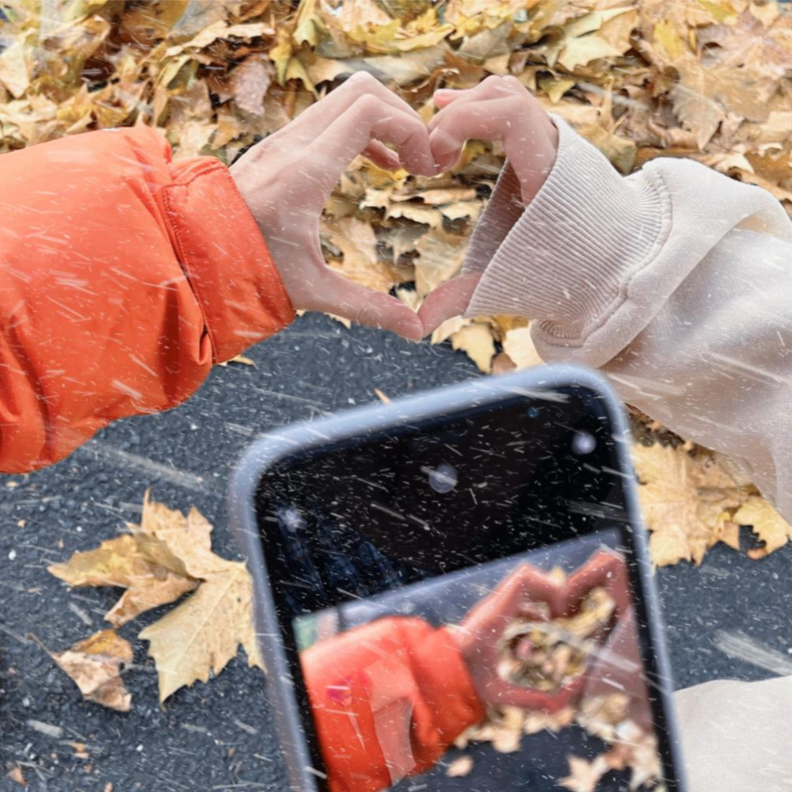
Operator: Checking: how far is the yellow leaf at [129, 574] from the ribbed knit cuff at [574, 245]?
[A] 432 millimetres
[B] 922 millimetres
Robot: [A] 432 millimetres
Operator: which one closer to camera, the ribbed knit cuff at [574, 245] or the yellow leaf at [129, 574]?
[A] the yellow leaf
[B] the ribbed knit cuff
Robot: [B] the ribbed knit cuff
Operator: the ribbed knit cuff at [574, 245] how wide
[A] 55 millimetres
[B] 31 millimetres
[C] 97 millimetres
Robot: [C] 97 millimetres
